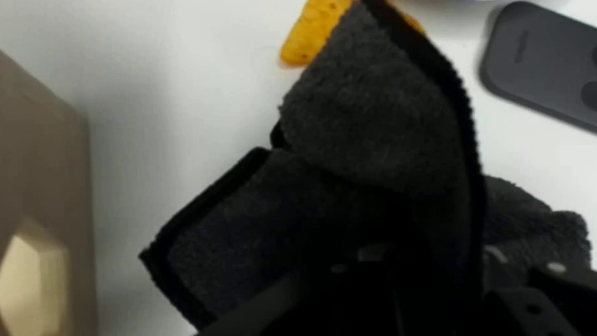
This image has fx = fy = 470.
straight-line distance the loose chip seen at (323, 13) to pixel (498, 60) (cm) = 7.9
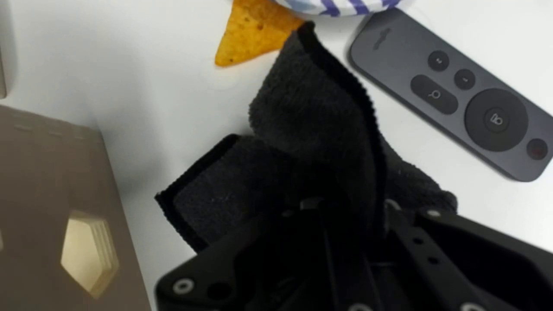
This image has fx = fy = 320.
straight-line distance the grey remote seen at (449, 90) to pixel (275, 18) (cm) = 11.8
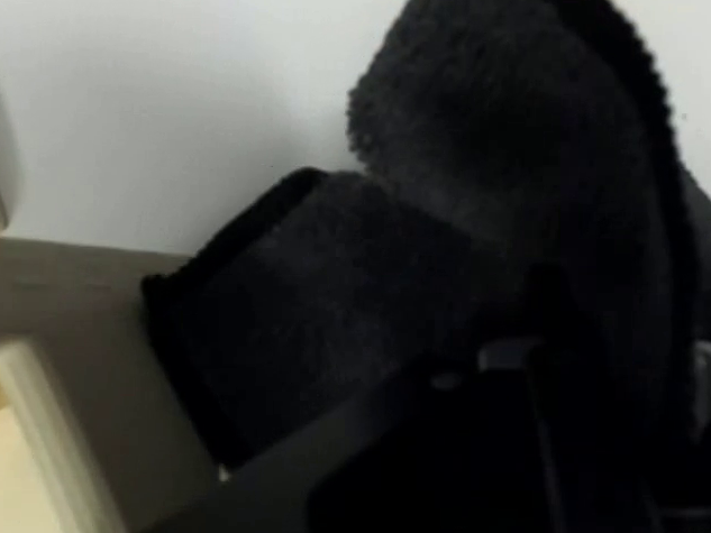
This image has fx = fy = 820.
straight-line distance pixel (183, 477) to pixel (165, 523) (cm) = 6.0
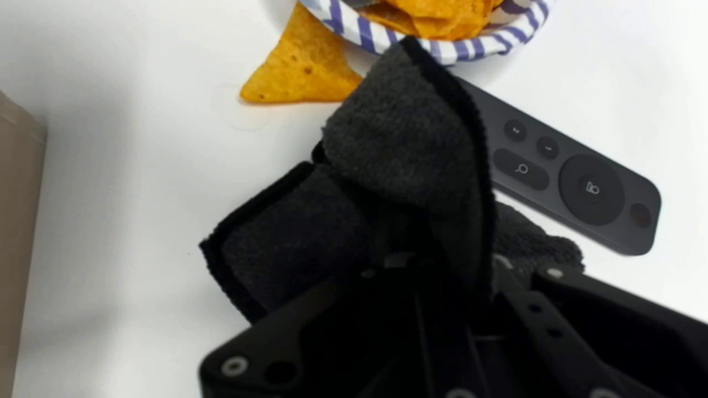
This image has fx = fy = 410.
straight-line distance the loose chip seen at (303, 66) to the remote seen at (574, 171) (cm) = 15.3
